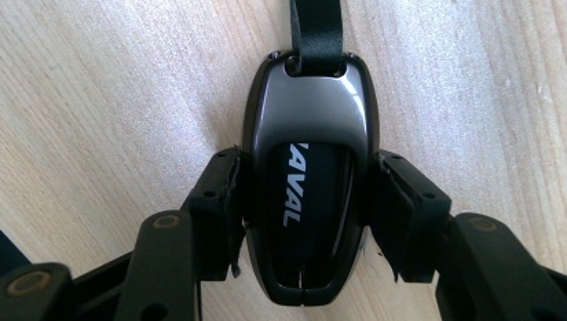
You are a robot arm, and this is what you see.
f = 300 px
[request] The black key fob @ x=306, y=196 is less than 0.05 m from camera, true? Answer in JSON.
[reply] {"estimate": false}
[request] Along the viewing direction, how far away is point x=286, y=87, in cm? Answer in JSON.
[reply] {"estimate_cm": 8}
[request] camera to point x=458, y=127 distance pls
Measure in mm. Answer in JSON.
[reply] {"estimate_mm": 102}
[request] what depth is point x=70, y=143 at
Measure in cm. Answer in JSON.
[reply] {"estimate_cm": 10}
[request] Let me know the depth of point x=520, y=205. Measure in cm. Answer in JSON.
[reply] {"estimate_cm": 11}
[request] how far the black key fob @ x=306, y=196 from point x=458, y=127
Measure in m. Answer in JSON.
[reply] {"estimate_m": 0.06}
